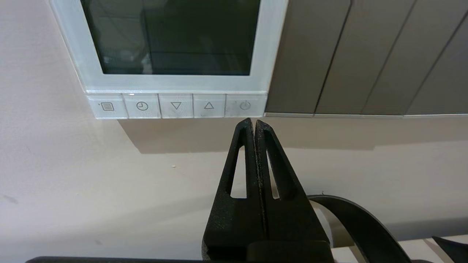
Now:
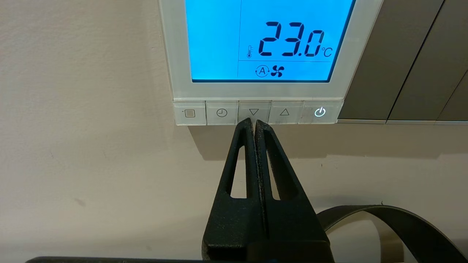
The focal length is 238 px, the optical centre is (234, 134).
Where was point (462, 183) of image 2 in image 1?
[396, 172]
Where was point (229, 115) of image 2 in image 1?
[150, 108]
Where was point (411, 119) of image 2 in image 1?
[337, 114]
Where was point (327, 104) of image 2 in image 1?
[251, 98]
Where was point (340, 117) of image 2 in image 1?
[267, 111]
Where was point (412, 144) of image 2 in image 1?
[348, 136]
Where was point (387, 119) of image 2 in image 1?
[313, 113]
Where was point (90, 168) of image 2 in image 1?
[15, 163]
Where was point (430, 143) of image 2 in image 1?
[365, 135]
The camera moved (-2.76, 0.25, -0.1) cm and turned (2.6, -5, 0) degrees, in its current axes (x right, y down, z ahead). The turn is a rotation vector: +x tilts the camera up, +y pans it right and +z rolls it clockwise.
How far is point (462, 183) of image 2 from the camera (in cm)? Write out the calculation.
Match in image 1: (396, 172)
Lens distortion: small
Corrected for the turn = (396, 172) rotated by (-2.6, 5, 0) degrees = (430, 186)
Parallax in x = 430 - 462 = -32 px
Pixels from centre = 430 - 234 = 196 px
Depth = (focal length * move right - pixels from centre * move ahead) / parallax = (238 * (-2.76) - 196 * (-0.1)) / (-32) = (-656.88 - (-19.6)) / (-32) = -637.28 / (-32) = 19.9 cm
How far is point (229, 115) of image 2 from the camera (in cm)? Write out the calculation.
Match in image 1: (150, 108)
Lens distortion: small
Corrected for the turn = (150, 108) rotated by (-2.6, 5, 0) degrees = (173, 119)
Parallax in x = 173 - 229 = -56 px
Pixels from centre = 173 - 234 = -61 px
Depth = (focal length * move right - pixels from centre * move ahead) / parallax = (238 * (-2.76) - (-61) * (-0.1)) / (-56) = (-656.88 - 6.1) / (-56) = -662.98 / (-56) = 11.8 cm
